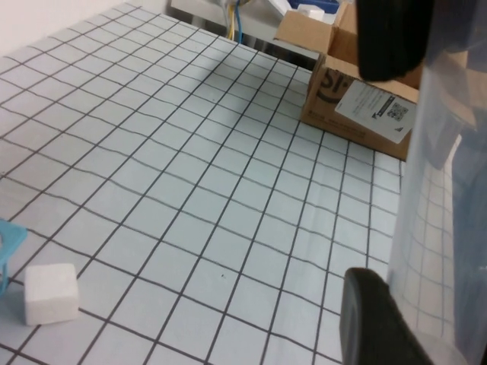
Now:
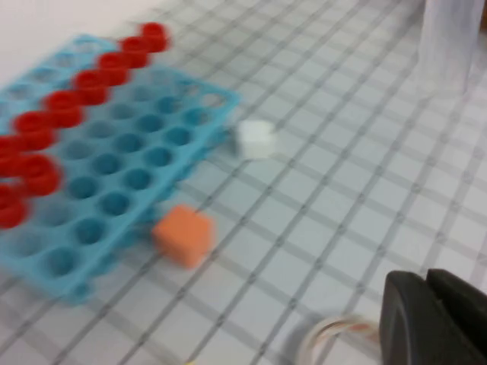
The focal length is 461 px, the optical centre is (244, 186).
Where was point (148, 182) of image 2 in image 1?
out of view
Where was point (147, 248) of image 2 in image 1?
out of view
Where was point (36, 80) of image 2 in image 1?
out of view
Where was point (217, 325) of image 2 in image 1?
out of view
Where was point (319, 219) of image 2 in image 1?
out of view
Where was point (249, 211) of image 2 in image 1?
out of view
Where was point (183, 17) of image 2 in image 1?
out of view
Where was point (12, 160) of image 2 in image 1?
out of view
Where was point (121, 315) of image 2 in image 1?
out of view
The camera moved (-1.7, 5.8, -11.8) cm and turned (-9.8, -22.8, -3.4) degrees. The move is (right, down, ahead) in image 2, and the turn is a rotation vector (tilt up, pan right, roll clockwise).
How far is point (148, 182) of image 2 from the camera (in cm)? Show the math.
Match in image 1: out of view, so can't triangulate
Depth ≈ 42.1 cm
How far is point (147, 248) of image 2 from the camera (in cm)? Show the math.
Match in image 1: out of view, so can't triangulate
Depth ≈ 42.2 cm
